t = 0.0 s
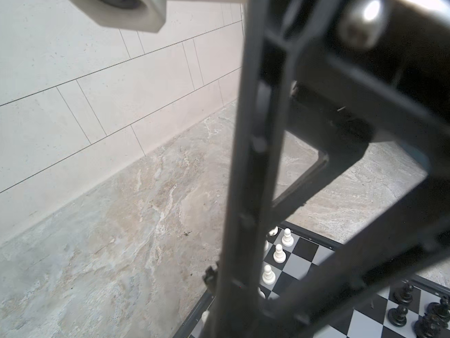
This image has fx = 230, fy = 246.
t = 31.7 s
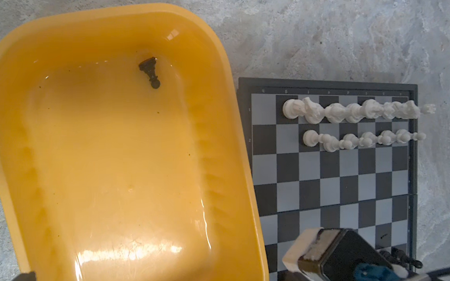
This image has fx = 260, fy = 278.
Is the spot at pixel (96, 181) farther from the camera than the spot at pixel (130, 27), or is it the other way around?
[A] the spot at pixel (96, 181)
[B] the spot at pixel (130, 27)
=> A
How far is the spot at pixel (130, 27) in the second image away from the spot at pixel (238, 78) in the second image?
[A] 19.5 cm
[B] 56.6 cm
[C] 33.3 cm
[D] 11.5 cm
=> D
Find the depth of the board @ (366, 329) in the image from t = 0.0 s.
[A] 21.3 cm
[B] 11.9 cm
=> A
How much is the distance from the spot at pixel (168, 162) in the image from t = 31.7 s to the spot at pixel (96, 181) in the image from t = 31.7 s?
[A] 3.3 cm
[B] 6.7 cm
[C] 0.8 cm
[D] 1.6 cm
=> B
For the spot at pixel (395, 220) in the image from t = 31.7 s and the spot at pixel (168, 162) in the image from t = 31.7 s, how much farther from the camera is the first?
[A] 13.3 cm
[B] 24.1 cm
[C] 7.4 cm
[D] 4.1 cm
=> A
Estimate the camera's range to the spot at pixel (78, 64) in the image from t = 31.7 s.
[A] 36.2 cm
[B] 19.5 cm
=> B
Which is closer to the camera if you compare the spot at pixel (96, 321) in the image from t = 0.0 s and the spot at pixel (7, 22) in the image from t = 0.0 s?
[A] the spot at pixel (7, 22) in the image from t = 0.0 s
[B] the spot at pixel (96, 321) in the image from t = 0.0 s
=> B
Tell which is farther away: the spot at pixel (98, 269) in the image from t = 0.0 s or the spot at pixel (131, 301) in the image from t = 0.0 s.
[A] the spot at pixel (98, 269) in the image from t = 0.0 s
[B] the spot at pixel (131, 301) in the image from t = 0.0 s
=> A
